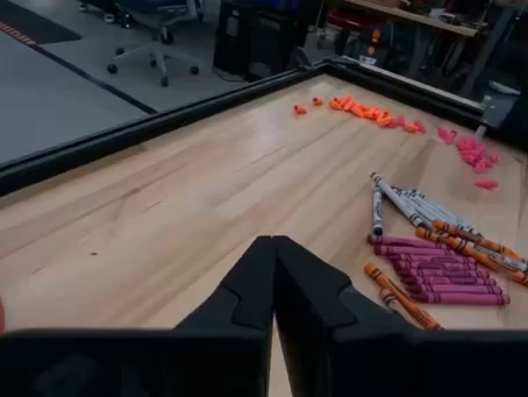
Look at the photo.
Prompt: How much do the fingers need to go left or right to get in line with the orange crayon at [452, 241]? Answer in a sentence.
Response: With respect to the gripper tips, the lateral displacement of the orange crayon at [452, 241] is 19.2cm to the right.

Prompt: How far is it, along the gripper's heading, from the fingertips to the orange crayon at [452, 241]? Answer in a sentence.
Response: Counting only the direction the gripper points, the orange crayon at [452, 241] is ahead of the jaw tips by 23.1cm.

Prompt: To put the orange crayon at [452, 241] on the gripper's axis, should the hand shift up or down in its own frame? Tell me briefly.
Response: You'd move down.

